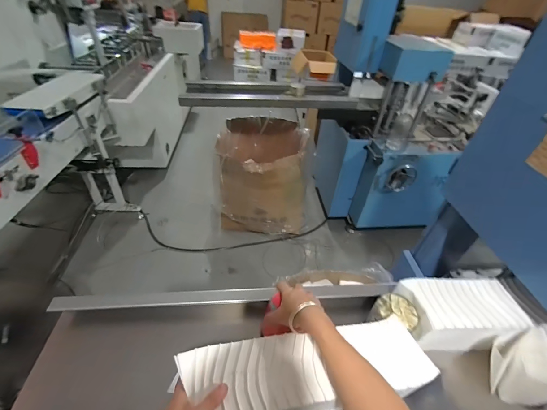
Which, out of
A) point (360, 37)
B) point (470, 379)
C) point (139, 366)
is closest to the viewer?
point (470, 379)

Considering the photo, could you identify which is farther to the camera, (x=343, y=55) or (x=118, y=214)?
(x=118, y=214)

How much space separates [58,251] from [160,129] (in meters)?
1.197

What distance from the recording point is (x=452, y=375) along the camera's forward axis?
1.976ft

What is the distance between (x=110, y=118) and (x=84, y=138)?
32.2 centimetres

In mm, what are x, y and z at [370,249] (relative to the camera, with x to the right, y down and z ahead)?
(728, 337, 1934)

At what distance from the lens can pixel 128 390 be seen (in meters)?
0.599

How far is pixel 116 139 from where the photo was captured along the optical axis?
1832 millimetres

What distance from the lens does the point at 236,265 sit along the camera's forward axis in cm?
174.4

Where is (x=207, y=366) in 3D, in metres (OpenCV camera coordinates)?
(-0.109, 0.267, 0.425)

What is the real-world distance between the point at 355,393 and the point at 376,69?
1654mm

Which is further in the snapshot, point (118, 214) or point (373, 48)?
point (118, 214)

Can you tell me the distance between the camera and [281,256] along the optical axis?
5.877 ft

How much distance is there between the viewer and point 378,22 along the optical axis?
1.342m

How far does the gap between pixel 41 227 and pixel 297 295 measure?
6.269 ft

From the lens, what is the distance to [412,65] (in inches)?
52.90

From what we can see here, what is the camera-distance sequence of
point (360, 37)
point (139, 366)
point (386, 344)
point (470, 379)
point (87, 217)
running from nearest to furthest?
point (386, 344)
point (470, 379)
point (139, 366)
point (360, 37)
point (87, 217)

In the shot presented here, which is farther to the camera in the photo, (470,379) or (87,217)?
(87,217)

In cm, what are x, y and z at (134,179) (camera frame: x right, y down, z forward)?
(-126.8, -22.7, 241.2)

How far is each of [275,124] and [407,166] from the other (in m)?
0.946

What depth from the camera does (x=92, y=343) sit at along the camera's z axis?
23.65 inches

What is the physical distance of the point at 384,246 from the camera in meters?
1.849

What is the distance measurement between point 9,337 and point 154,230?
1.059 metres
